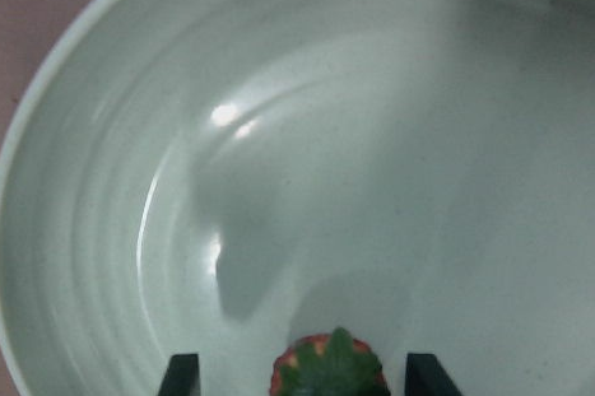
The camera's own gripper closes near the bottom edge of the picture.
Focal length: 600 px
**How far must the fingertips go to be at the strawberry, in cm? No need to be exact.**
around 1 cm

